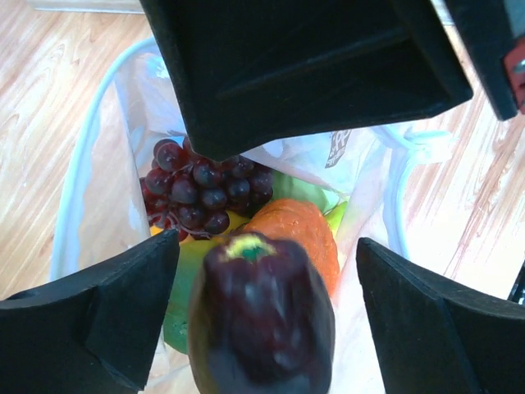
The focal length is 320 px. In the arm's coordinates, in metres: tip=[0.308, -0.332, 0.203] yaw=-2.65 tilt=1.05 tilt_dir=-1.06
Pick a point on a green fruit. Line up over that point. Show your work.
Green fruit: pixel (194, 250)
Where the gripper would land: (265, 239)
Error right in the image ≈ -0.050 m
Error up in the image ≈ -0.005 m
Image right, in the arm's axes = (cos(yaw), sin(yaw)) = (cos(-2.65), sin(-2.65)) = (-0.882, -0.472)
Image up, in the arm's axes = (-sin(yaw), cos(yaw)) = (0.472, -0.882)
Move = error right × image right + error up × image up = -0.050 × (-0.882, -0.472) + (-0.005) × (0.472, -0.882) = (0.042, 0.028) m
Target = tip + move = (0.308, -0.332) + (0.042, 0.028) = (0.350, -0.304) m
Distance to move = √(0.042² + 0.028²) = 0.050 m
Lined up already (within 0.02 m)? 0.050 ≥ 0.02, so no
